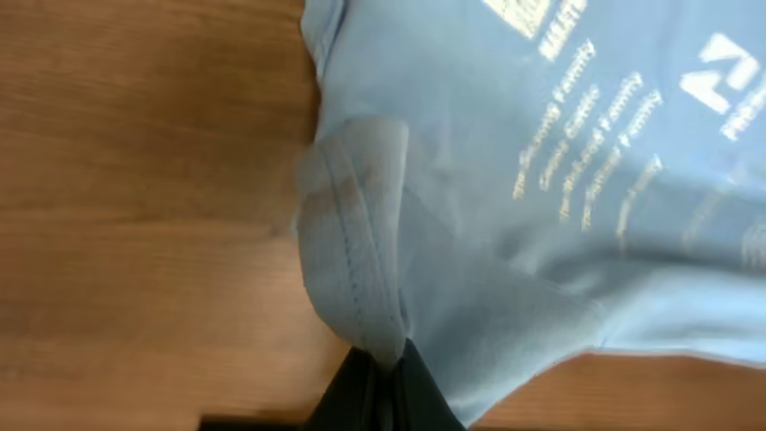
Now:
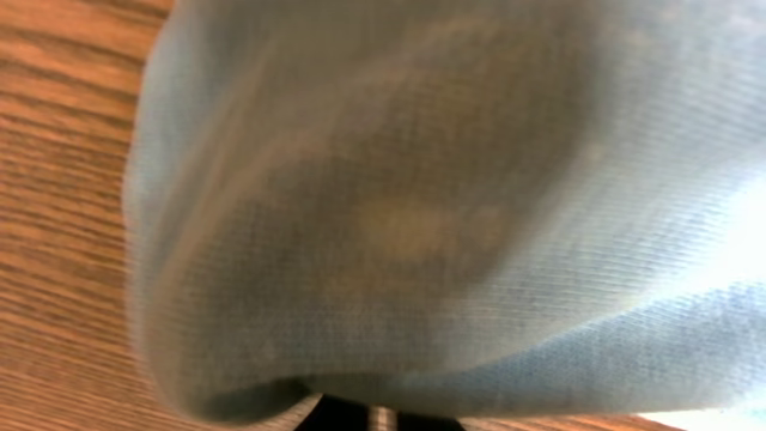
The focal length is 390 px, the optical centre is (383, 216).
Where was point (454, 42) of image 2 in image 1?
out of view
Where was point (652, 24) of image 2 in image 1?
out of view
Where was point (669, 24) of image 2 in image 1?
out of view
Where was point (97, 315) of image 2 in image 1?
[229, 122]
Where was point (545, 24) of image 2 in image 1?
out of view
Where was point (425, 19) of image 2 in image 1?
out of view
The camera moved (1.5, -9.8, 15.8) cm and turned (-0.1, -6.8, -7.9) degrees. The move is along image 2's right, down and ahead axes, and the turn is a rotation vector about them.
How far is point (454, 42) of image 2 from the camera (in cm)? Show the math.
Same point in image 1: out of view, so can't triangulate
Depth by eye ≈ 7.6 cm
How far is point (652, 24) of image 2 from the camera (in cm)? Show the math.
Same point in image 1: out of view, so can't triangulate
Depth by eye ≈ 7.5 cm
